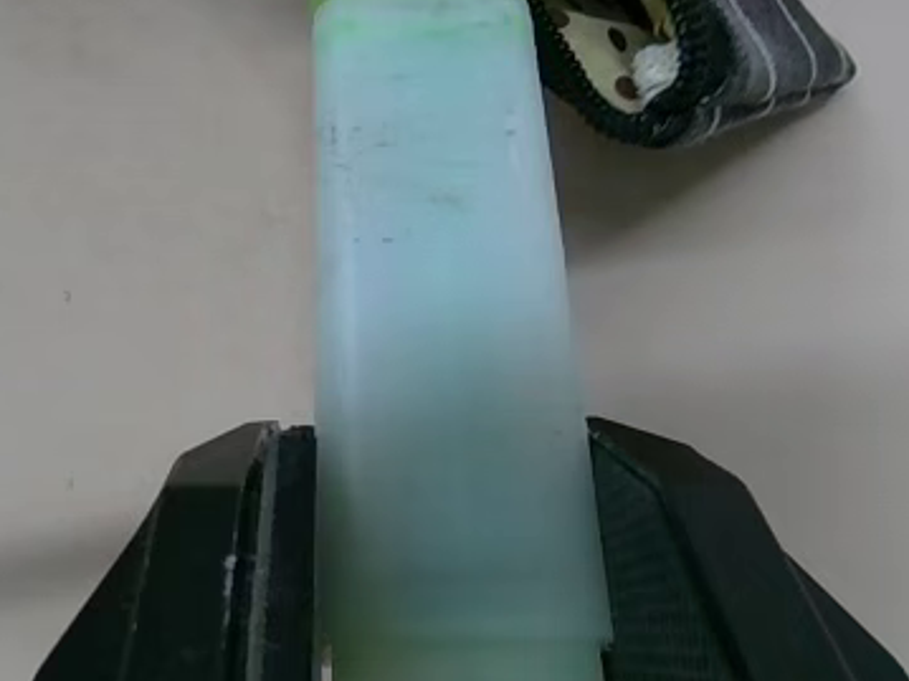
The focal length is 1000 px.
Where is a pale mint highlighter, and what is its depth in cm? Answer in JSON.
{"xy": [462, 578], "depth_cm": 8.1}
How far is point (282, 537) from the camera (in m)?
0.076
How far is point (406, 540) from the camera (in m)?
0.082
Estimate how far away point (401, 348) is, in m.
0.089
